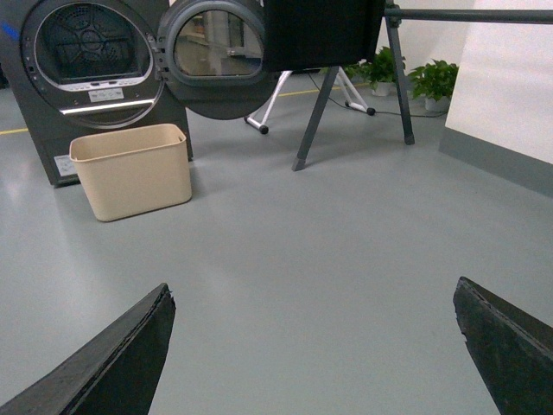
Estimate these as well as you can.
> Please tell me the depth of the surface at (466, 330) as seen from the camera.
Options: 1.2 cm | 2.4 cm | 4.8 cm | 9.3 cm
9.3 cm
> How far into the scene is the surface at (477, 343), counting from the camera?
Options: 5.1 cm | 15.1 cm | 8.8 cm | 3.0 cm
8.8 cm
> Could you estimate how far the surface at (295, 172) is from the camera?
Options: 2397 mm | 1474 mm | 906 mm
1474 mm
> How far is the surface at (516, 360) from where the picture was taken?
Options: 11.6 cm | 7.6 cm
7.6 cm
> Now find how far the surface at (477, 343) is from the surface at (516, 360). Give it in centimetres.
1.2 cm.
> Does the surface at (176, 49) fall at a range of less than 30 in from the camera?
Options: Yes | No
No
